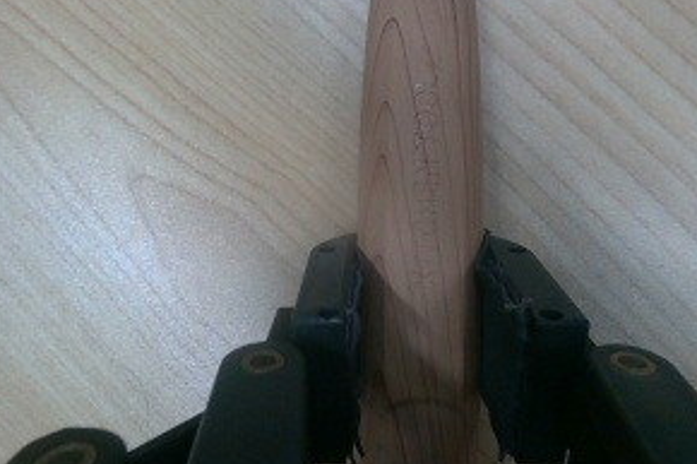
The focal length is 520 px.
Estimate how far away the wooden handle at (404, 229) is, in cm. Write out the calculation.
True size ≈ 2.1 cm
Endpoints: (359, 229), (481, 229)
Apparent size = 481 − 359 = 122 px
Distance from the camera = focal length × true size ÷ apparent size = 520 × 2.1 ÷ 122 = 9.0 cm
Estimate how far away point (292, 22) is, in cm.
11.6
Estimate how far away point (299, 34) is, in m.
0.12
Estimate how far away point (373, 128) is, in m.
0.09
